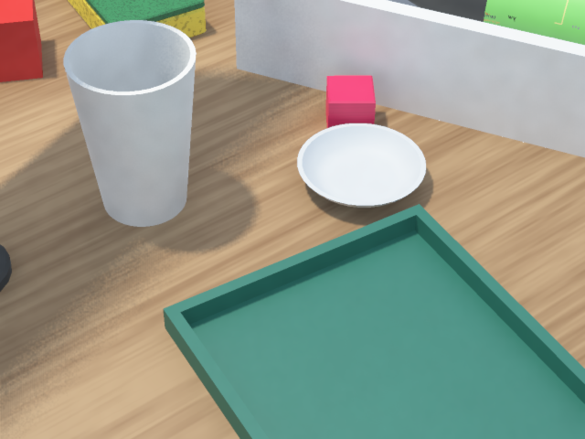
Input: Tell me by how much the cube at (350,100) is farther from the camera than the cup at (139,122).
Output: Around 109 mm
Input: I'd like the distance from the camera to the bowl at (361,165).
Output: Around 720 mm
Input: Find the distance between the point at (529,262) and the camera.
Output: Around 662 mm
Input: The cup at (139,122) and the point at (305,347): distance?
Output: Around 153 mm
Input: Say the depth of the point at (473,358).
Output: Around 604 mm
